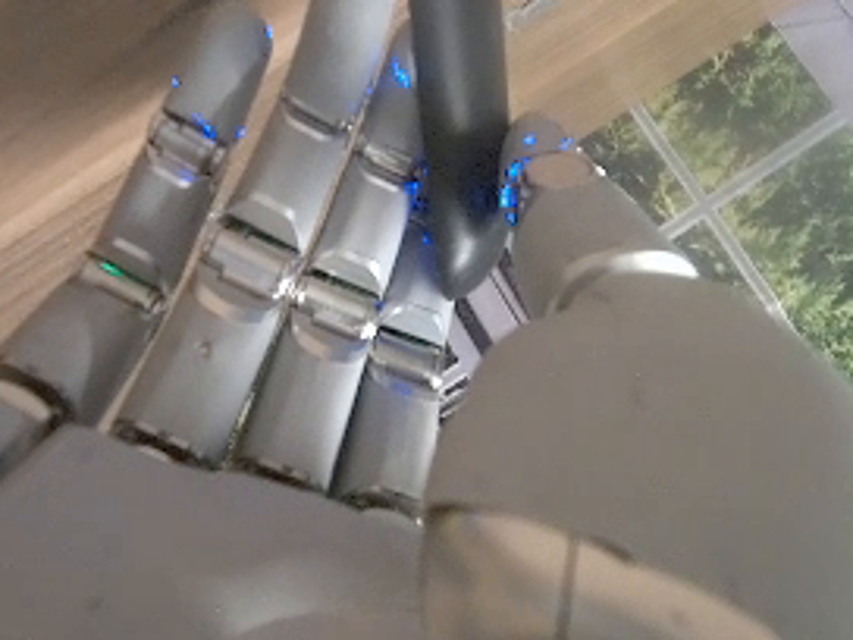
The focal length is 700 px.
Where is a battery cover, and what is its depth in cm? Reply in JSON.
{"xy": [459, 45], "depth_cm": 12.0}
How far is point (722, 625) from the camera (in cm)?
4.8
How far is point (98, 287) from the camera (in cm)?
10.6
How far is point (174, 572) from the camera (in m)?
0.062
